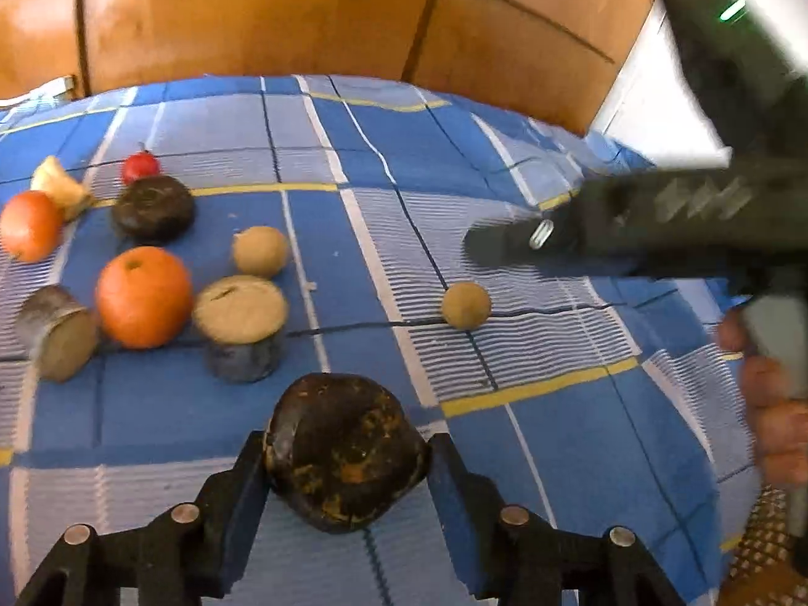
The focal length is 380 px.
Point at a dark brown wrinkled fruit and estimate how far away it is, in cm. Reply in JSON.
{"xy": [342, 457], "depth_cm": 10.2}
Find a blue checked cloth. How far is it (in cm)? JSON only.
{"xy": [475, 170], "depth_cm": 28.8}
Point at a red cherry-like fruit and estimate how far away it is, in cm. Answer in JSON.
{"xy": [140, 166], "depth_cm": 18.2}
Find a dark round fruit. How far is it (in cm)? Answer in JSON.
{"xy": [155, 207], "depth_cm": 16.3}
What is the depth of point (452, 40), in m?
0.350
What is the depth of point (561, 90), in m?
0.432
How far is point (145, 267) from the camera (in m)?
0.126
